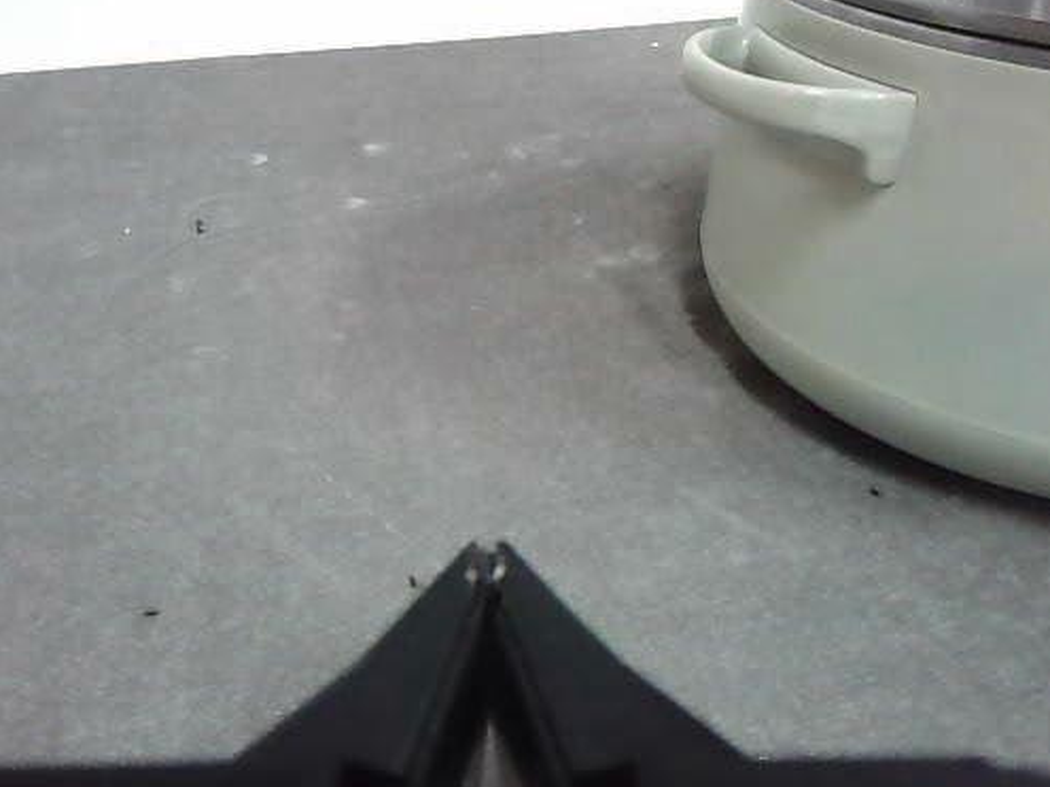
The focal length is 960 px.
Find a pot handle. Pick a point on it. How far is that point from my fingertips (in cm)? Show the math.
Where the fingertips would meet: at (485, 575), depth ~ 13.3 cm
Pot handle: at (798, 92), depth ~ 24.5 cm
Ahead = object depth - fingertip depth = 24.5 - 13.3 = 11.2 cm
Right of the fingertips ~ 7.9 cm
Down from the fingertips ~ -10.0 cm
Total distance = sqrt(ahead**2 + right**2 + down**2) = sqrt(11.2**2 + 7.9**2 + (-10.0)**2) = 17.0 cm
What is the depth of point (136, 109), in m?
0.601
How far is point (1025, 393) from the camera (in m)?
0.255
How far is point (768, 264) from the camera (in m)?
0.304
